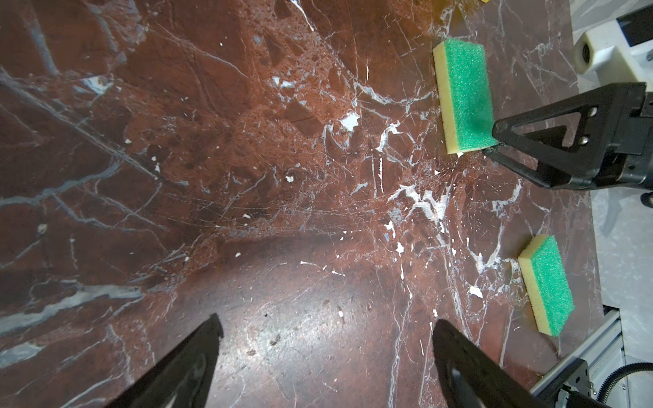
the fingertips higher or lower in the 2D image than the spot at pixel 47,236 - lower
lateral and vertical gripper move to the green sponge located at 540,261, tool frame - right 296 millimeters, down 120 millimeters
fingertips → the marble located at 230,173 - 117 millimeters
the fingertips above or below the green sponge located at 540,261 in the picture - below
